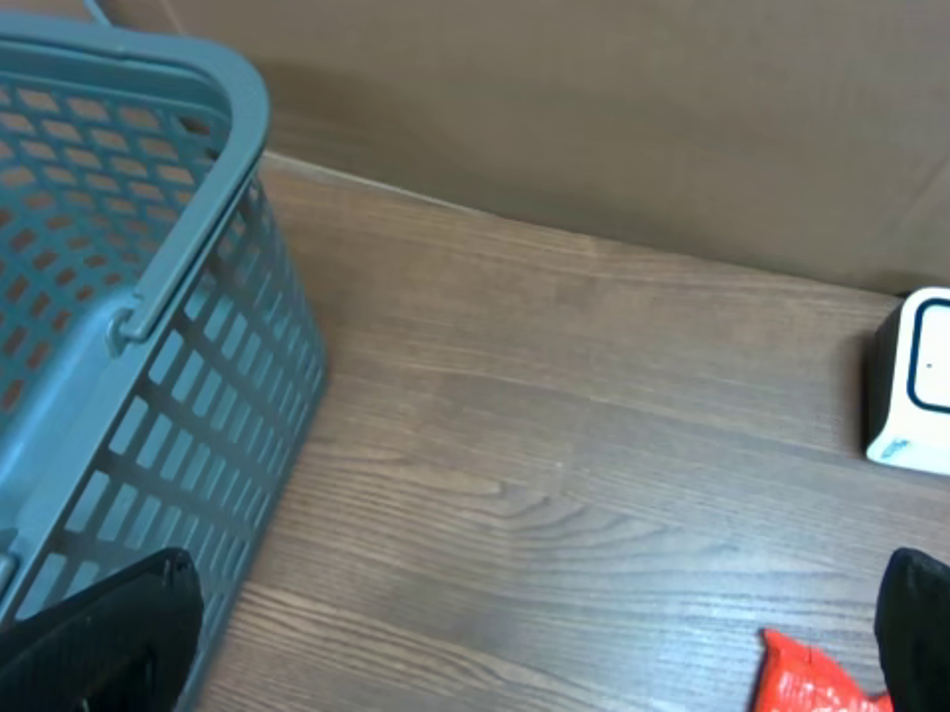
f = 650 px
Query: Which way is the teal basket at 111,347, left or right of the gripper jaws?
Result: left
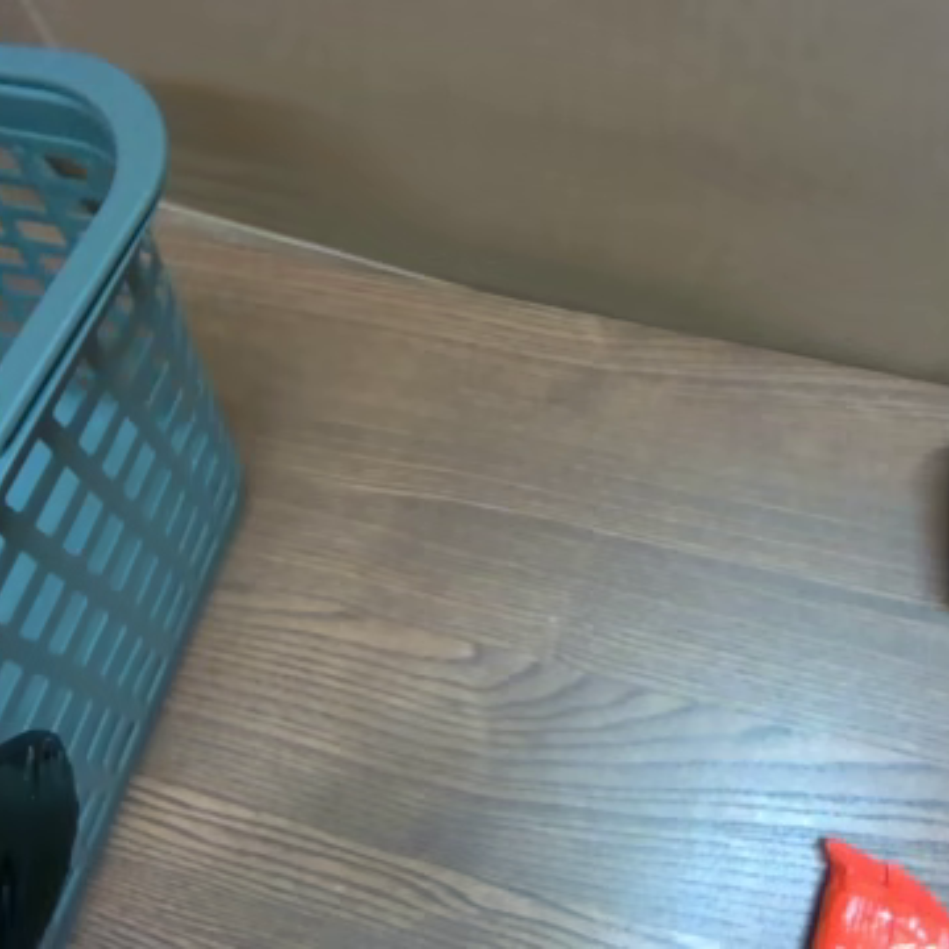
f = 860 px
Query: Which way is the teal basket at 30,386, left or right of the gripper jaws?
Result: left
